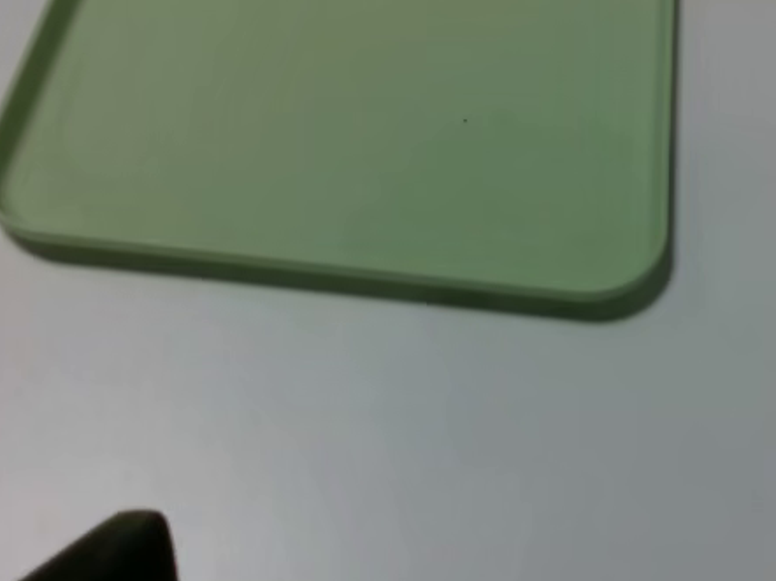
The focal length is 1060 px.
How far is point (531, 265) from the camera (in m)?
0.392
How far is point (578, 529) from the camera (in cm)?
34.5
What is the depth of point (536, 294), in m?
0.386
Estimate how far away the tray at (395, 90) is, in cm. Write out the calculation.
True span ≈ 26.0 cm
Opposite edges: (13, 88), (671, 103)
Span in the image = √((671 - 13)² + (103 - 88)²) = 658 px
Depth = focal length · true span / span in the image = 1060 · 26.0 / 658 = 41.9 cm
